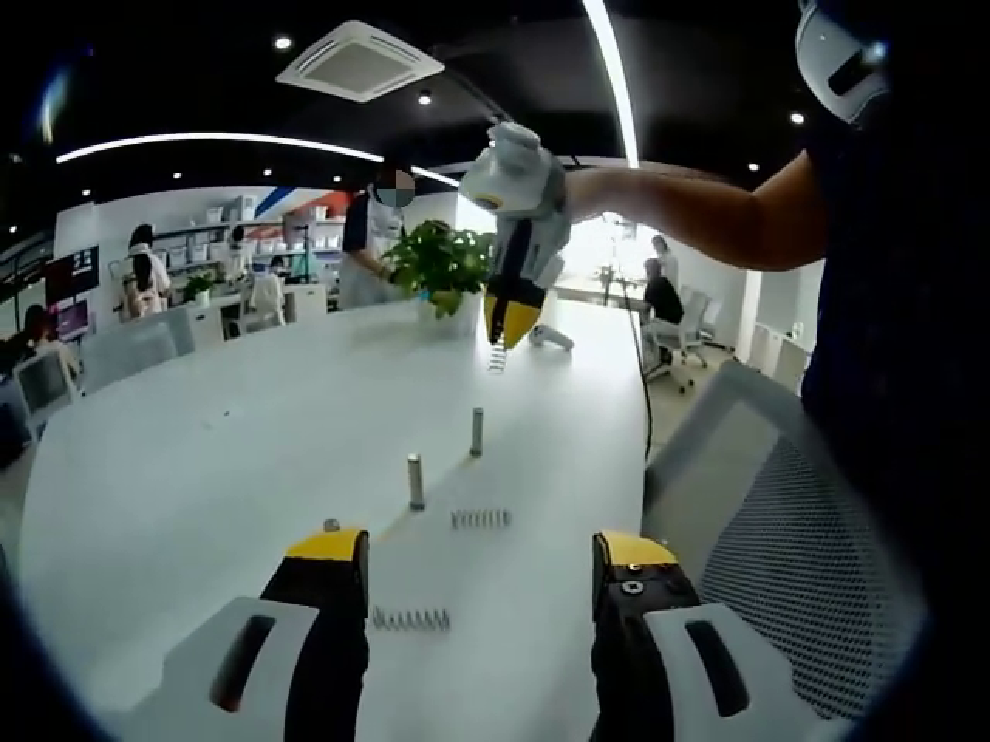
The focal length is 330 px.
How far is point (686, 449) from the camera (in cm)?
31.8
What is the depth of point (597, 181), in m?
0.27
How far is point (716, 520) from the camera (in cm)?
21.5
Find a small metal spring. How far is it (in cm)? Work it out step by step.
Location: (461, 518)
Opposite edges: (450, 518), (511, 518)
Span in pixels = 511 - 450 = 61 px
True span ≈ 5.5 cm
Depth = focal length * true span / span in pixels = 330 * 5.5 / 61 = 29.8 cm
